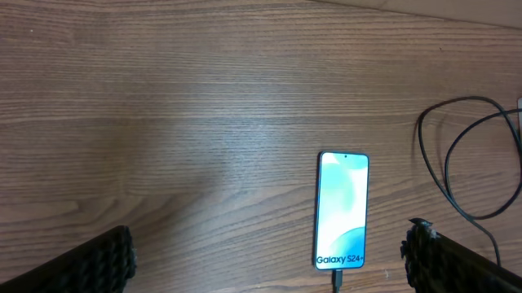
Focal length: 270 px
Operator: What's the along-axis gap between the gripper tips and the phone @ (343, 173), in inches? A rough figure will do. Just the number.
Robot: 9
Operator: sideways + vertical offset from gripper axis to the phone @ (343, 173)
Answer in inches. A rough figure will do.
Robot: right by 4 / down by 5
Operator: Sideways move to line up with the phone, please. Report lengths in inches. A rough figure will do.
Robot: right by 4
